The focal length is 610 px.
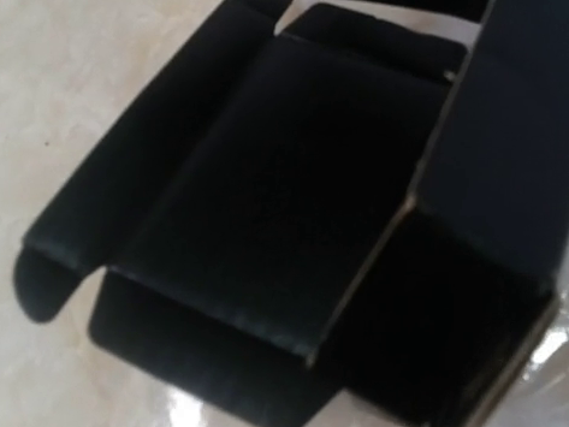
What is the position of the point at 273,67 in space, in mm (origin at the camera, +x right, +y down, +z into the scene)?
(-4, -50, 206)

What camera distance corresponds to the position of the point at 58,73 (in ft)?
0.960

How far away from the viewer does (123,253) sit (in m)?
0.163

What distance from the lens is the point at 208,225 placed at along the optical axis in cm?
16.8

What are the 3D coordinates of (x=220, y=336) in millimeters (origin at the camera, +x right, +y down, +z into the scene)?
(-16, 31, 151)

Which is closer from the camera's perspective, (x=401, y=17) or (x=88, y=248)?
(x=88, y=248)

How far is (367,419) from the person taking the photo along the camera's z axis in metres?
0.184

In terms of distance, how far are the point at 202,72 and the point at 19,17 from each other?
18.6 cm

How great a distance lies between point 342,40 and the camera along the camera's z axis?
0.227 meters

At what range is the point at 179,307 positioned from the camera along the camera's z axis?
15.5cm

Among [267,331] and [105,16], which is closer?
[267,331]

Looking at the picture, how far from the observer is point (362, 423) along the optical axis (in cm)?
18.4

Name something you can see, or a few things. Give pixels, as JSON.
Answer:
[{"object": "box", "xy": [292, 194]}]

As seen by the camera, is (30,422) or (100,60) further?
(100,60)

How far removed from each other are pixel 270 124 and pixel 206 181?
0.029 metres

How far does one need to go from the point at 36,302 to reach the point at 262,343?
66mm

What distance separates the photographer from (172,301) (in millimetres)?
156

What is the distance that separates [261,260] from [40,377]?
12.0 cm
